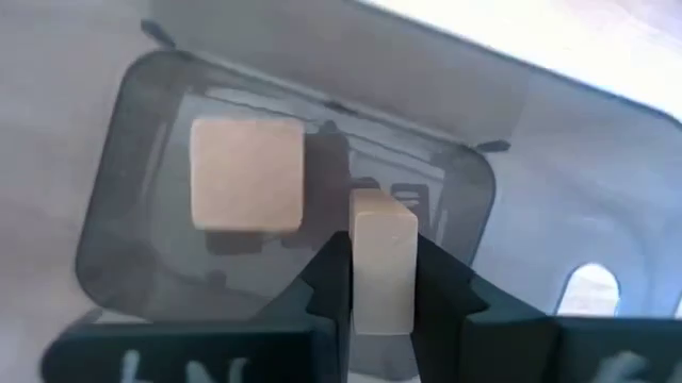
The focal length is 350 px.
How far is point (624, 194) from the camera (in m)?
0.167
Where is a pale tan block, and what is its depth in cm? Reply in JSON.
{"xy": [245, 150], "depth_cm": 8.9}
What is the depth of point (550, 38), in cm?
15.4
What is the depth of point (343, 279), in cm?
7.5
